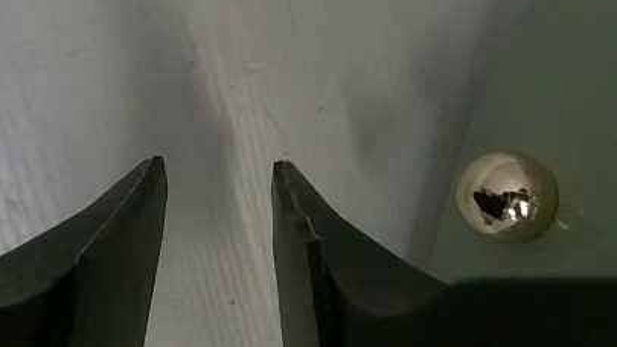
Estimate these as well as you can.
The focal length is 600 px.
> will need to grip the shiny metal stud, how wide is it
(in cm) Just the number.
2.3
